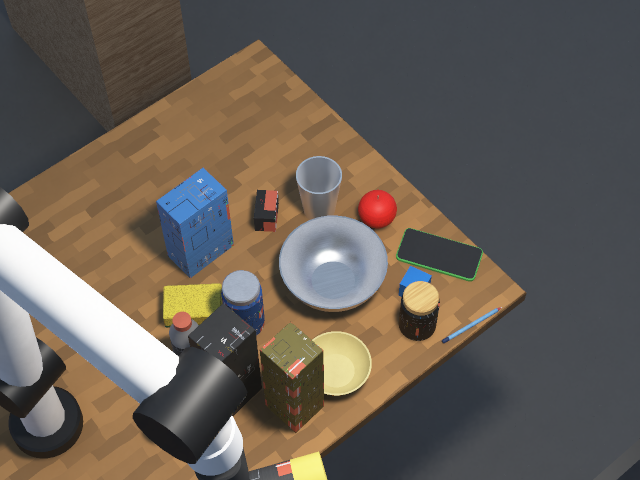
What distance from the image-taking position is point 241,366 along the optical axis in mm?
1852

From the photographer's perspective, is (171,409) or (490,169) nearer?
(171,409)

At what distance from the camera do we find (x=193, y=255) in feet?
6.725

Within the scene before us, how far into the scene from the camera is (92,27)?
2.976 meters

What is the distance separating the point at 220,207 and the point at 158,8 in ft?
4.081

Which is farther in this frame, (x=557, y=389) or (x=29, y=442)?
(x=557, y=389)

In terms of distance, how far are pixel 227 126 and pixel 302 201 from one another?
10.28 inches

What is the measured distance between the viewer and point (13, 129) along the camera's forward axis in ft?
11.245

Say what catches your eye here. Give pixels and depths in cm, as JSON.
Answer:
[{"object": "phone", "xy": [439, 254], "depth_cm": 211.1}, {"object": "jar", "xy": [419, 311], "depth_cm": 194.2}]

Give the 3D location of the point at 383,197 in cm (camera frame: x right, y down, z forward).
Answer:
(11.3, -7.5, 211.0)

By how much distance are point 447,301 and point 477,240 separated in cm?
117.1

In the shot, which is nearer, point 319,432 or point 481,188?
point 319,432

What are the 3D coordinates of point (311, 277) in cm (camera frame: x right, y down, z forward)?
(-1.5, 6.6, 209.3)

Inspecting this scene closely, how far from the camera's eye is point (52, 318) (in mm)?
1330

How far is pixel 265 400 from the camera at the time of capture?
76.67 inches

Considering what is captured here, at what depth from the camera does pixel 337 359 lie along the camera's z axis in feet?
6.586

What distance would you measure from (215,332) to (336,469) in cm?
116.6

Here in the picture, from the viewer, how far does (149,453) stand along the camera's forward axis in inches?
75.76
